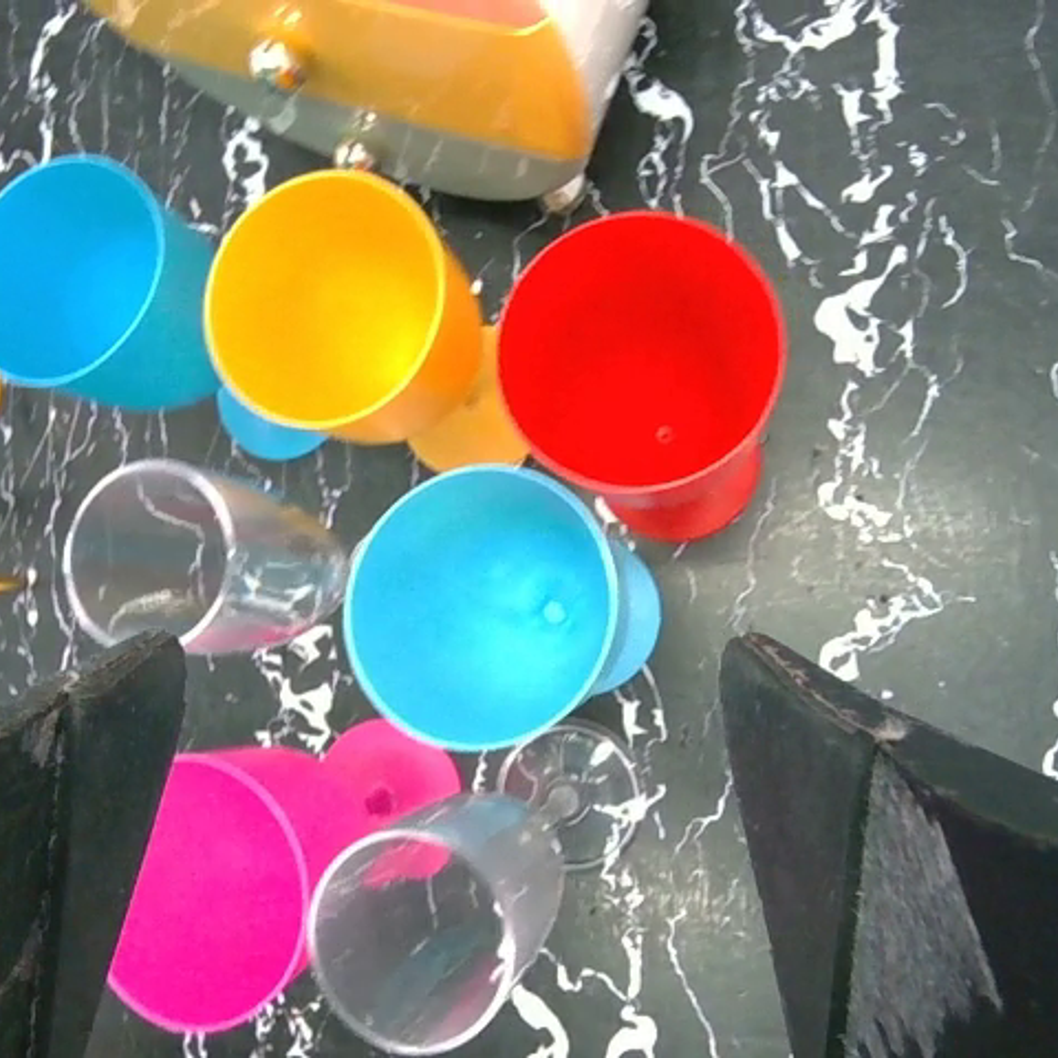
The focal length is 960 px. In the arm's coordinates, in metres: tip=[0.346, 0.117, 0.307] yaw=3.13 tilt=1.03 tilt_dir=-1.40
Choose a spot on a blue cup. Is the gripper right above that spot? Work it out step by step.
Blue cup: at (84, 270)
Going straight down, the gripper lands at: (596, 654)
Offset right in the picture ≈ -0.205 m
Offset up in the picture ≈ 0.152 m
Picture right, in the arm's axes = (cos(yaw), sin(yaw)) = (cos(3.13), sin(3.13)) = (-1.000, 0.012)
Picture up, in the arm's axes = (-sin(yaw), cos(yaw)) = (-0.012, -1.000)
Move = offset right * picture right + offset up * picture up = -0.205 * (-1.000, 0.012) + 0.152 * (-0.012, -1.000) = (0.203, -0.154) m
New position = tip + move = (0.346, 0.117) + (0.203, -0.154) = (0.549, -0.037) m
Length of the move = sqrt(0.203^2 + (-0.154)^2) = 0.255 m
Lined up (within 0.02 m)? 0.255 >= 0.02, so no
